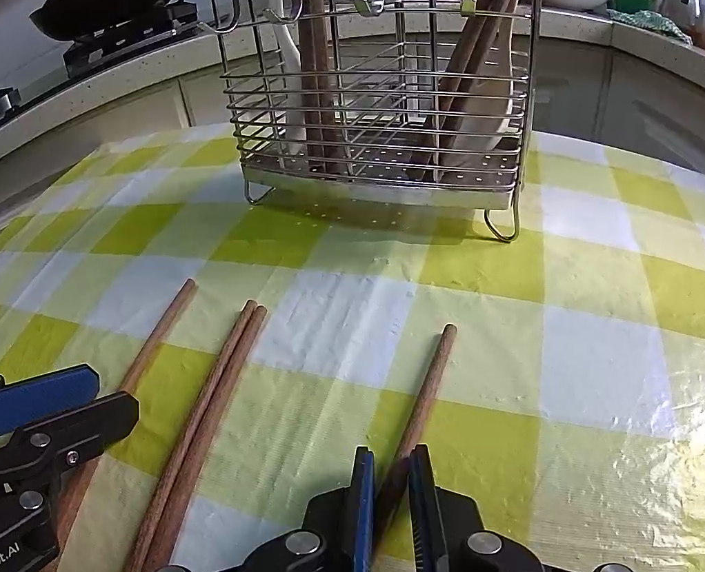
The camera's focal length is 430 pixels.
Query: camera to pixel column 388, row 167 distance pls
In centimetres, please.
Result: 20.4 cm
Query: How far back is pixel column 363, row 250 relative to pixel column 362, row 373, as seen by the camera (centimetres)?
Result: 5.6 cm
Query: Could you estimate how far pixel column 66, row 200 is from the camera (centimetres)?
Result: 35.0 cm
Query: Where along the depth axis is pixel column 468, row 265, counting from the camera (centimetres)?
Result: 19.5 cm
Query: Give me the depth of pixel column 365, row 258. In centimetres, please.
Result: 20.5 cm
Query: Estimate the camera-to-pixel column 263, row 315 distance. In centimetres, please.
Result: 18.0 cm
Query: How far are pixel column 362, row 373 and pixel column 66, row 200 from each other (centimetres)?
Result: 37.1 cm
